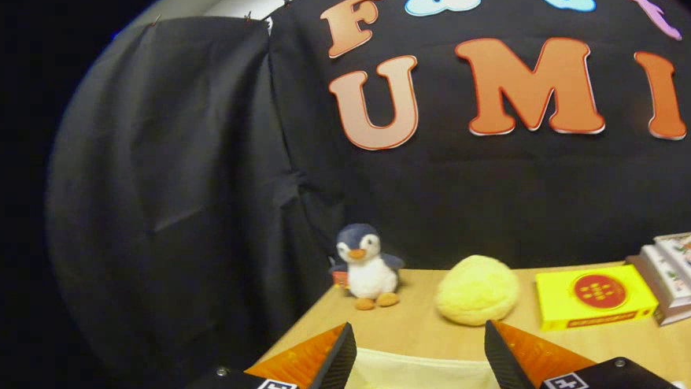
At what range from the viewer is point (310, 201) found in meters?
1.01

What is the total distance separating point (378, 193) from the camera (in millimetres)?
849

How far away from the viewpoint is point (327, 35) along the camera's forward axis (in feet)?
2.57

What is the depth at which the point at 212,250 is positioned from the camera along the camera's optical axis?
81.0 cm

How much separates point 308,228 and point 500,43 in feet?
3.20

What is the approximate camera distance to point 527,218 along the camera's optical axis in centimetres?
56.9

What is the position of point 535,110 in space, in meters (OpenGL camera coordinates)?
(0.448, 0.262, -0.486)

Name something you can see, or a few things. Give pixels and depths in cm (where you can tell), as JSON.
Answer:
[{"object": "black cloth wall", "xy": [179, 203]}, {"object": "plush penguin", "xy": [368, 265], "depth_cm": 57.4}, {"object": "fluffy yellow ball-shaped cushion", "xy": [477, 290], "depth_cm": 38.2}]

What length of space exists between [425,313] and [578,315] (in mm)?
326

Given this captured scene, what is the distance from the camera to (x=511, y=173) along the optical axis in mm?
572

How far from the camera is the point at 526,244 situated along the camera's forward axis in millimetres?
583

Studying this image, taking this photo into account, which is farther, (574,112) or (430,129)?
(430,129)

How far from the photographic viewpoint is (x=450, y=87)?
0.61 meters

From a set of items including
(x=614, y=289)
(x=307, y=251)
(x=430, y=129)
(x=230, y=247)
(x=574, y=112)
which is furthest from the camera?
(x=307, y=251)

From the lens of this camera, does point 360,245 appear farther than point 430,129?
No

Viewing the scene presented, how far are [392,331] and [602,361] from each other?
431 mm

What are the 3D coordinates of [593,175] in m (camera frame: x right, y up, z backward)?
(0.612, 0.082, -0.429)

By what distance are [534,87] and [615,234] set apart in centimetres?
52.2
